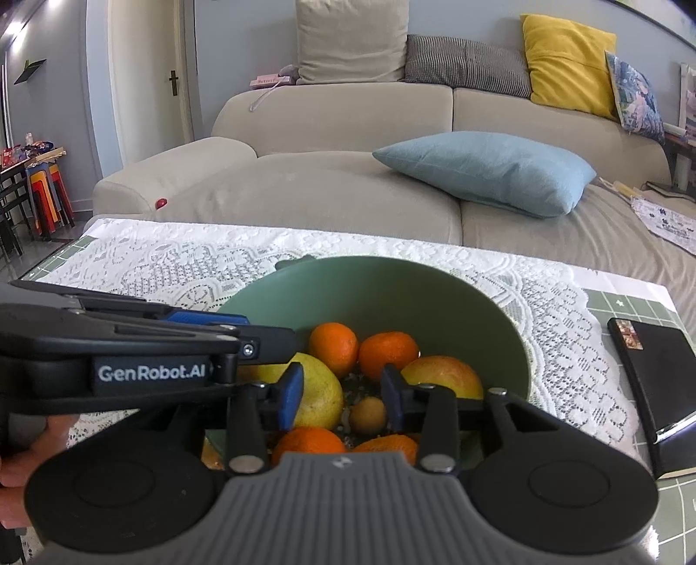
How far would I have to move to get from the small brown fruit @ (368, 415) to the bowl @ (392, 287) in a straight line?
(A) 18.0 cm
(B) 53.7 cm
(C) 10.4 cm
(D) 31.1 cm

C

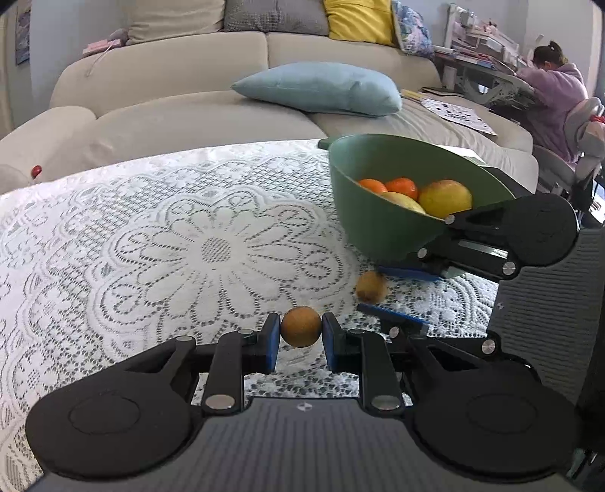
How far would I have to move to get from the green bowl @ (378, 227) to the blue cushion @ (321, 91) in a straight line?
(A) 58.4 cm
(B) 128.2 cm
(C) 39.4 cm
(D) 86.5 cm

A

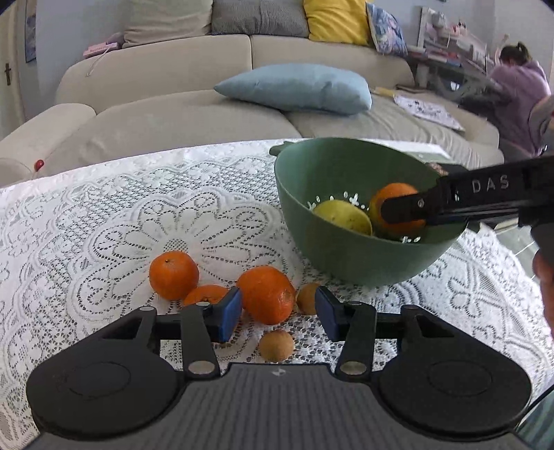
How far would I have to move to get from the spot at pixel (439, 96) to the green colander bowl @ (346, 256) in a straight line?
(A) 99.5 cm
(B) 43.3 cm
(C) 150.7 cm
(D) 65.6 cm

C

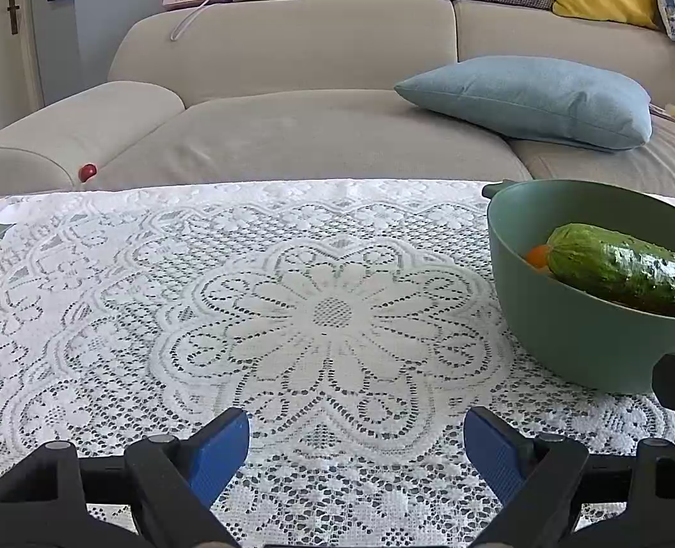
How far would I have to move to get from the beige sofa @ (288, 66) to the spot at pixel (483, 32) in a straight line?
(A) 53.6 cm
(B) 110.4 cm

A

